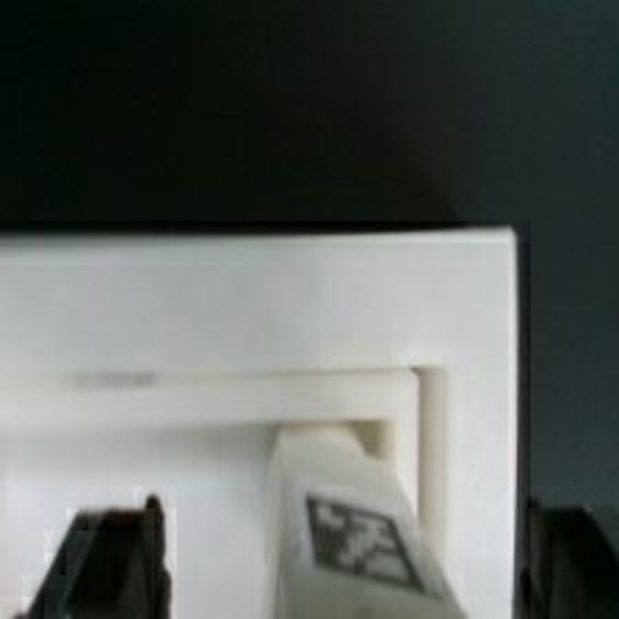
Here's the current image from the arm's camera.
The surface at (95, 205) is how far from the camera in mm? around 134 mm
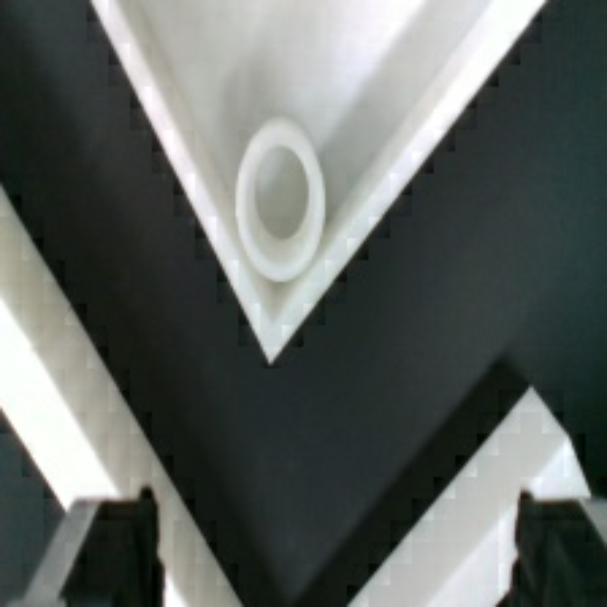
The surface at (299, 196) is how far from the camera in mm? around 176 mm
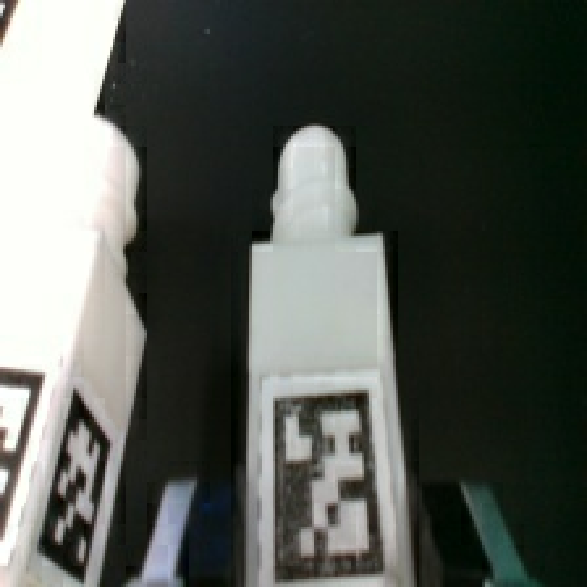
The surface at (344, 74) is how far from the camera in mm? around 150 mm
